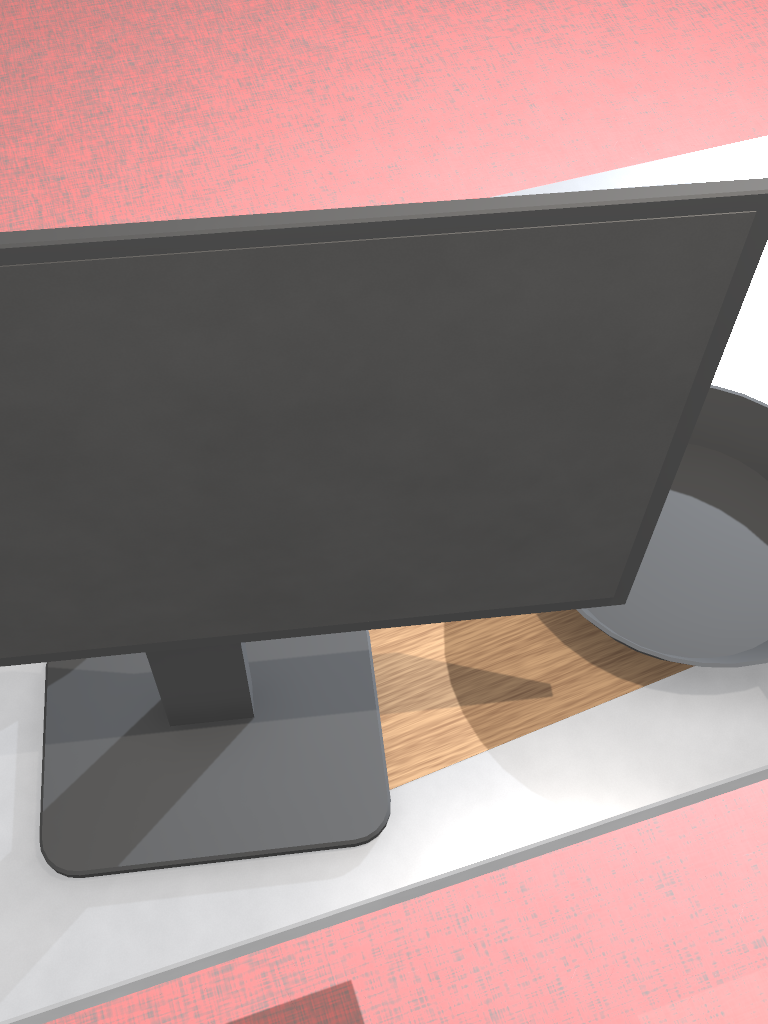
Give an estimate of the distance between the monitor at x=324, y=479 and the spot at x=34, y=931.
The Euclidean distance from the monitor at x=324, y=479 to the spot at x=34, y=931 measures 14.4 inches.

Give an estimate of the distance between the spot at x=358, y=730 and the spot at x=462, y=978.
The Euclidean distance from the spot at x=358, y=730 to the spot at x=462, y=978 measures 35.6 inches.

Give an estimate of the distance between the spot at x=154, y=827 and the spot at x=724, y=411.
The Euclidean distance from the spot at x=154, y=827 to the spot at x=724, y=411 measures 20.2 inches.

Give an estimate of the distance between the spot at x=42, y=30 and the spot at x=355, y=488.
The Euclidean distance from the spot at x=42, y=30 to the spot at x=355, y=488 measures 95.8 inches.

